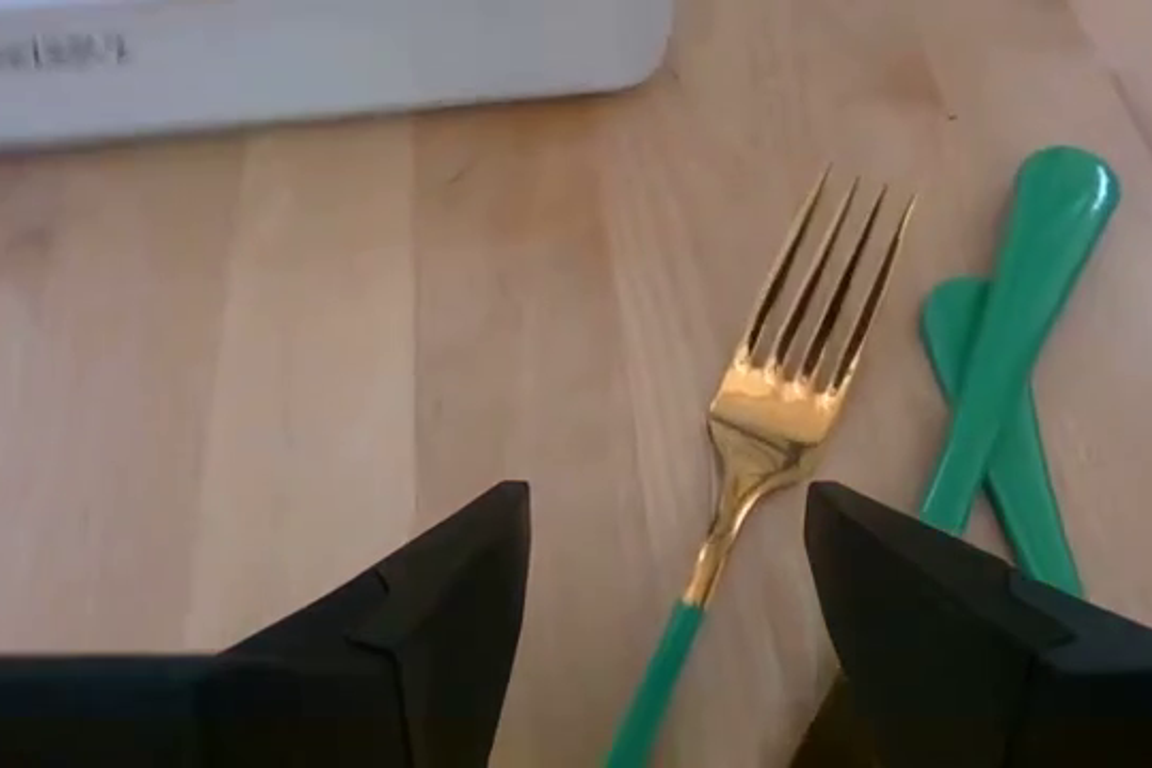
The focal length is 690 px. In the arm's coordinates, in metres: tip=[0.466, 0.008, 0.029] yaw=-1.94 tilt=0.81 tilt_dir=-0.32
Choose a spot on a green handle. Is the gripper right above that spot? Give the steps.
Green handle: at (660, 679)
Going straight down, the gripper lands at: (676, 558)
Error right in the image ~ -0.004 m
Error up in the image ~ -0.023 m
Image right, in the arm's axes = (cos(yaw), sin(yaw)) = (cos(-1.94), sin(-1.94)) = (-0.361, -0.933)
Image up, in the arm's axes = (-sin(yaw), cos(yaw)) = (0.933, -0.361)
Move = error right * image right + error up * image up = -0.004 * (-0.361, -0.933) + (-0.023) * (0.933, -0.361) = (-0.020, 0.012) m
Goal = tip + move = (0.466, 0.008) + (-0.020, 0.012) = (0.446, 0.020) m
Length of the move = sqrt((-0.020)**2 + 0.012**2) = 0.023 m
Lined up (within 0.02 m)? 0.023 >= 0.02, so no
